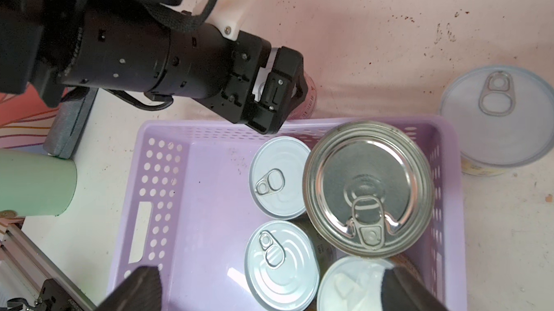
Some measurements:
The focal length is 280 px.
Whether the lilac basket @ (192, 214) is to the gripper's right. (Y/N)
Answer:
N
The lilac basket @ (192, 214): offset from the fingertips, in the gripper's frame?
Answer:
left by 12.0 cm, down by 19.1 cm, forward by 23.3 cm
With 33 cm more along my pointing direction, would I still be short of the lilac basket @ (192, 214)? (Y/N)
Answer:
N
